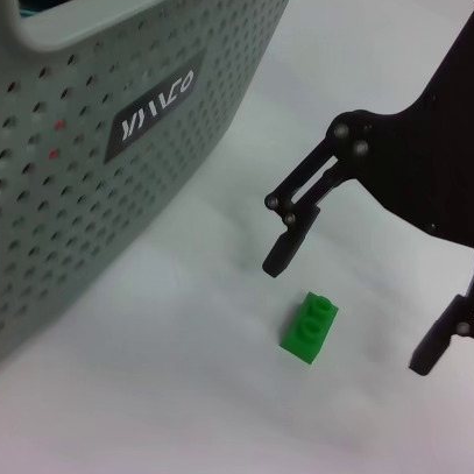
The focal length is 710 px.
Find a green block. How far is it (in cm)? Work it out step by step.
Position in the image: (310, 326)
Opposite edges: (294, 319), (326, 335)
Size in pixels = sqrt((326 - 294)**2 + (335 - 319)**2) = 36 px
Real size ~ 1.5 cm
Depth = focal length * real size / size in pixels = 710 * 1.5 / 36 = 29.6 cm
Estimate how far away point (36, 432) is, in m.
0.253
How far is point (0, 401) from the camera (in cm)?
25.7
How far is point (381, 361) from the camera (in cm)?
31.9
